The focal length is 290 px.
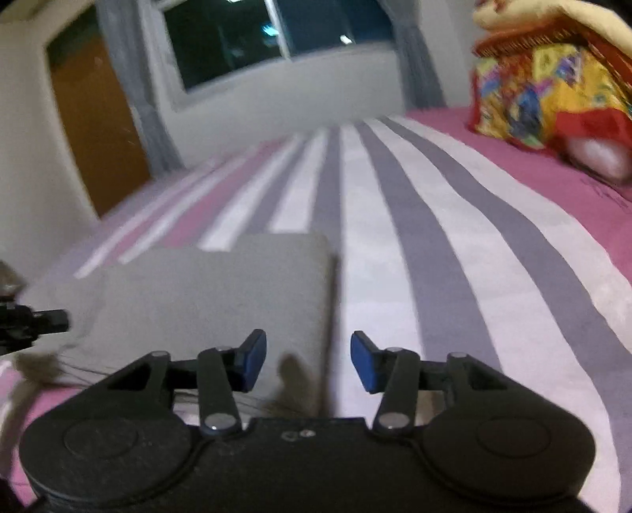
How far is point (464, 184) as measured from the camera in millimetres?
362

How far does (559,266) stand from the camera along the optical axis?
18.8 centimetres

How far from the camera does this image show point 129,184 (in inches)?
80.06

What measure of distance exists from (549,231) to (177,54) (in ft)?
7.846

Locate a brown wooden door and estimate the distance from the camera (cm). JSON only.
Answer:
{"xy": [94, 130], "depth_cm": 176.5}

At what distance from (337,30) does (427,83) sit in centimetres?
69.9

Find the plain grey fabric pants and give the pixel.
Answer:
(221, 299)

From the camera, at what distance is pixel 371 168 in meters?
0.503

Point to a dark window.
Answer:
(276, 35)

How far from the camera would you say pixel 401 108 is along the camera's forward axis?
1719 millimetres

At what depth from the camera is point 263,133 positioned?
186.7cm

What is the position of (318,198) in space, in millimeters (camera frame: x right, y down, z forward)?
(12, -110, 440)

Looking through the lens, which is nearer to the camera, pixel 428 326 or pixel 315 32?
pixel 428 326

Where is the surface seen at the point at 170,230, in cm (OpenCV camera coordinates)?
(-27.1, -7.8, 52.4)

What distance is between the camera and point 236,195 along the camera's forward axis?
58.7 cm

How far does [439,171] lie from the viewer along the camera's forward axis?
0.421 metres

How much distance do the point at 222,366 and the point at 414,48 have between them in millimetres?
2049

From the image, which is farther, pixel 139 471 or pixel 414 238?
pixel 414 238

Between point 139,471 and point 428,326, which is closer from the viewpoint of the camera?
point 139,471

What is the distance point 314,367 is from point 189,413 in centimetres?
8.8
